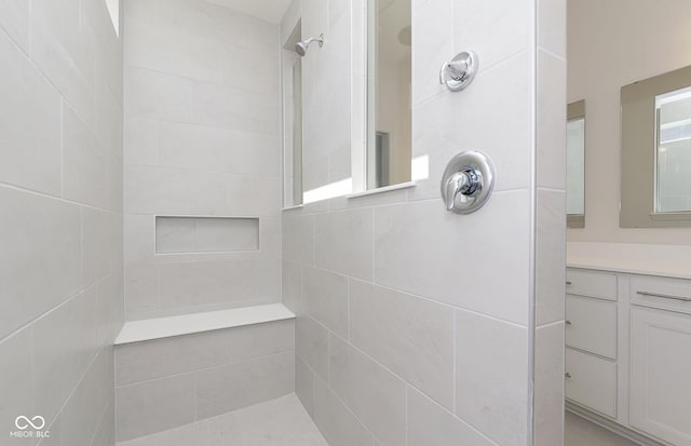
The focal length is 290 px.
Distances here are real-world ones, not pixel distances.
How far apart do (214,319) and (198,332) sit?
0.65 ft

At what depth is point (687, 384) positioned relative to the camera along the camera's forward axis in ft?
3.73

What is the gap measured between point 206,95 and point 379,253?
5.69 feet

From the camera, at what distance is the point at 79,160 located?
0.99 metres

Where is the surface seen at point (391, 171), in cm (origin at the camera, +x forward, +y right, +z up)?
(119, 19, 21)

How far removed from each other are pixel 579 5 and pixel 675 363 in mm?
1521

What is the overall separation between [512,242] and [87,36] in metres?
1.62

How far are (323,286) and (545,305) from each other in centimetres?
110

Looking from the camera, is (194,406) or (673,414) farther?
(194,406)

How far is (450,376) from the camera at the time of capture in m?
0.81

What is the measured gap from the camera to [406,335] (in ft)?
3.21

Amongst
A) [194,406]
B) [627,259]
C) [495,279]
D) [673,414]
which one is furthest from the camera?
[194,406]

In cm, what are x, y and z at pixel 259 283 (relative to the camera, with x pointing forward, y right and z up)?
(218, -64, -45)

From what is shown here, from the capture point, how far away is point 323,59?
158 cm

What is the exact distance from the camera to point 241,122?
2.13 m

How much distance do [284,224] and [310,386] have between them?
1.10 metres

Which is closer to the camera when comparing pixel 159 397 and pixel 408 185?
pixel 408 185

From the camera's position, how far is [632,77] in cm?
135

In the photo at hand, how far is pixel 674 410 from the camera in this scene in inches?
45.8

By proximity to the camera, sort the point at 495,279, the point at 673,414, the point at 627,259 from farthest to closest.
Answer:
the point at 627,259 → the point at 673,414 → the point at 495,279

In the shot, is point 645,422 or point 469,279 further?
point 645,422

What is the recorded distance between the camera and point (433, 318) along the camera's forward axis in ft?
2.85

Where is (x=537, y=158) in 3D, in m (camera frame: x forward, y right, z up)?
(0.62, 0.41, 0.14)
